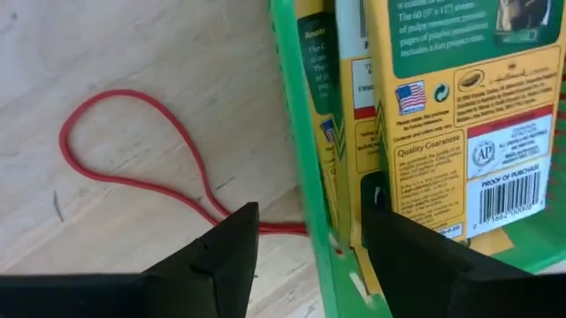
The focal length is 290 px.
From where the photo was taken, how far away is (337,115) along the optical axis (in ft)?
0.303

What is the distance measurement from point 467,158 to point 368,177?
0.033 metres

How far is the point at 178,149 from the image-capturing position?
117 millimetres

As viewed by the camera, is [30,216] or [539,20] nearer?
[539,20]

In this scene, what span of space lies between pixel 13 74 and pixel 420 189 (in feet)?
0.457

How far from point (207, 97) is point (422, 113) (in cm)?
7.8

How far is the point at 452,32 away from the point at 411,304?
0.075m

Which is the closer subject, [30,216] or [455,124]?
[455,124]

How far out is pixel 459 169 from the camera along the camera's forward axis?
0.094m

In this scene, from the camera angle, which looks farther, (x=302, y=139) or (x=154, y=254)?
(x=154, y=254)

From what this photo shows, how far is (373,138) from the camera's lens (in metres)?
0.090

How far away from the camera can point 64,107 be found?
101 millimetres

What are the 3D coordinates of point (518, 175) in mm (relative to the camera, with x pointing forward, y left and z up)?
(100, -82, -5)

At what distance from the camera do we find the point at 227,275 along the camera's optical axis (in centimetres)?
6.7

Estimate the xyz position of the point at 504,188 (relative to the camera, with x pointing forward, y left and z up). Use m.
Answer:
(0.100, -0.077, -0.009)

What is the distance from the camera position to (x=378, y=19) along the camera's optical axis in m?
0.076

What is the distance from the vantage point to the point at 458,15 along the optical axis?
0.261ft
